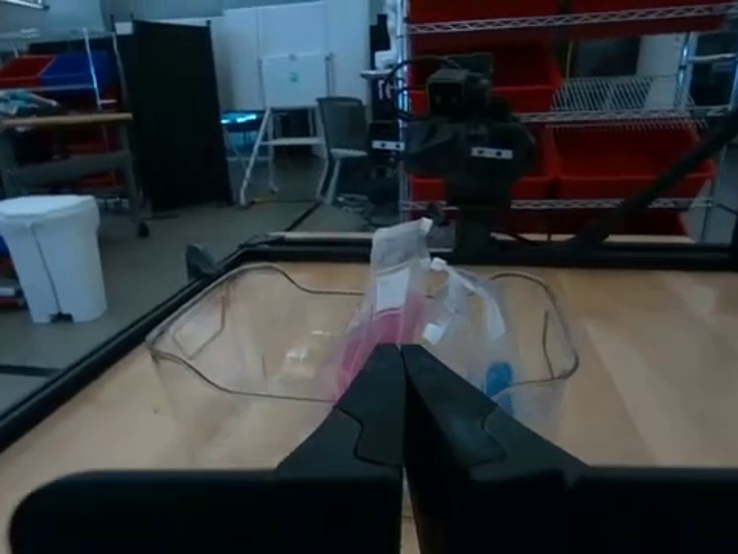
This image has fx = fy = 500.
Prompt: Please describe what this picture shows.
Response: A black gripper points toward a clear container holding plastic-wrapped items on a wooden tabletop, with shelves of red bins, a white trash can and a chair in the background.

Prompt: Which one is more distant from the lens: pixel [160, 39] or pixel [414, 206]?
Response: pixel [160, 39]

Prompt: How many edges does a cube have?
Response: Twelve edges

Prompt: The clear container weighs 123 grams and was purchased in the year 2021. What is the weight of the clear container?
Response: The clear container weighs 123 grams.

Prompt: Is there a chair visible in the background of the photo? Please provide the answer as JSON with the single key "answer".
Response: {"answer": "yes"}

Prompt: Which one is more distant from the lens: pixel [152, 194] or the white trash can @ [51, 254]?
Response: pixel [152, 194]

